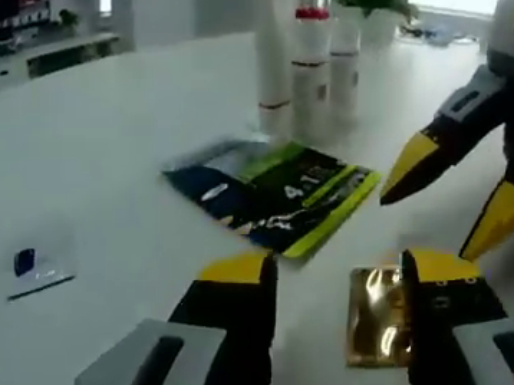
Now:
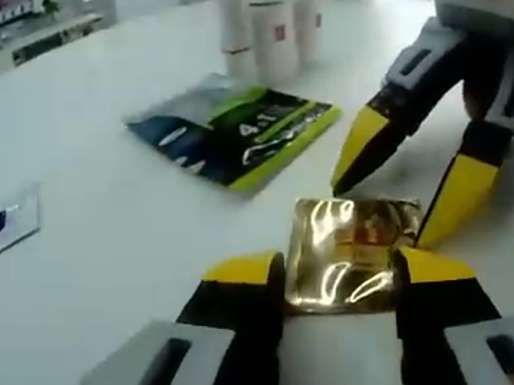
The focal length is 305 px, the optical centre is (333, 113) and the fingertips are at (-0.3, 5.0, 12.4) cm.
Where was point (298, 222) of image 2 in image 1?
[354, 288]
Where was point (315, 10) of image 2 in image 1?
[352, 69]
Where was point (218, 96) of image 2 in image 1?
[256, 151]
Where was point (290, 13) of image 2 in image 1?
[329, 71]
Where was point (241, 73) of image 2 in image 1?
[277, 128]
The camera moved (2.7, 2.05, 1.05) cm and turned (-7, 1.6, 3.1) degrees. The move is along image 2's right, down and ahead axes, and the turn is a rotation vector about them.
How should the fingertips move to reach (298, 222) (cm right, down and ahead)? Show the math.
Match in image 1: (354, 288)
Lens distortion: too large to triangulate
Estimated depth ≈ 13.8 cm
Right of the camera ≈ -1.6 cm
Down from the camera ≈ 5.2 cm
From the fingertips = (right, down, depth) - fingertips = (-1.6, 5.2, 13.8) - (-0.3, 5.0, 12.4) = (-1.3, 0.2, 1.4) cm
Between the fingers? maybe
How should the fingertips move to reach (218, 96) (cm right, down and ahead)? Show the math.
Match in image 1: (256, 151)
Lens distortion: too large to triangulate
Estimated depth ≈ 25.9 cm
Right of the camera ≈ -10.2 cm
Down from the camera ≈ -1.5 cm
From the fingertips = (right, down, depth) - fingertips = (-10.2, -1.5, 25.9) - (-0.3, 5.0, 12.4) = (-9.9, -6.5, 13.5) cm
Between the fingers? no
